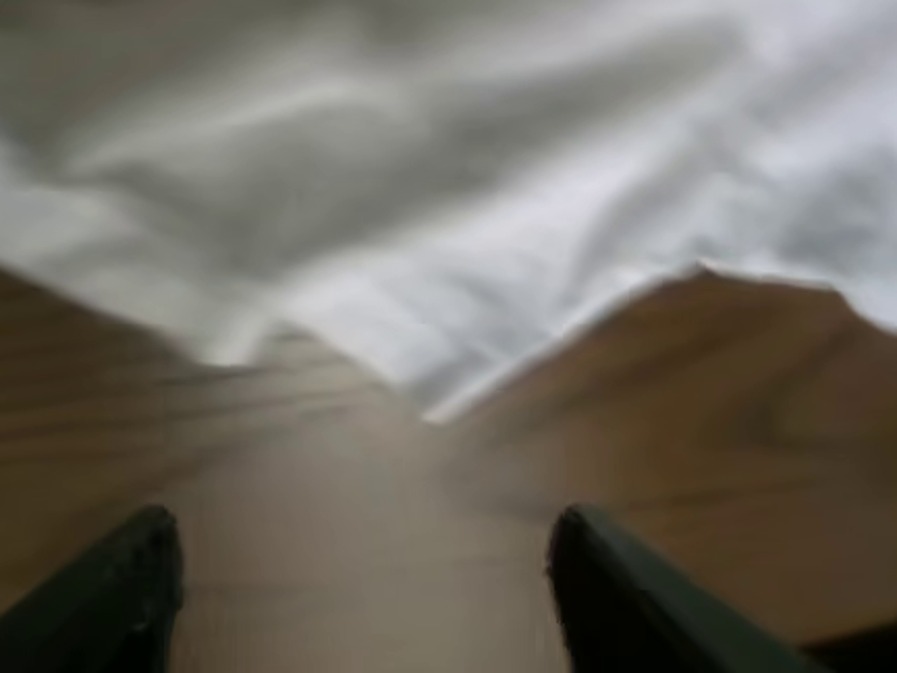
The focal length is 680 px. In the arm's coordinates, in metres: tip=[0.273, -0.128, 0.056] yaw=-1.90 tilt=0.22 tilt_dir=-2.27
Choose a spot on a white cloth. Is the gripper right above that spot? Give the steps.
White cloth: at (397, 136)
Where the gripper would land: (303, 296)
Error right in the picture ≈ 0.021 m
Error up in the picture ≈ 0.036 m
Picture right, in the arm's axes = (cos(yaw), sin(yaw)) = (cos(-1.90), sin(-1.90)) = (-0.323, -0.946)
Picture up, in the arm's axes = (-sin(yaw), cos(yaw)) = (0.946, -0.323)
Move = error right × picture right + error up × picture up = 0.021 × (-0.323, -0.946) + 0.036 × (0.946, -0.323) = (0.027, -0.031) m
Goal = tip + move = (0.273, -0.128) + (0.027, -0.031) = (0.300, -0.159) m
Length of the move = √(0.027² + (-0.031)²) = 0.041 m
Lined up (within 0.02 m)? 0.041 ≥ 0.02, so no
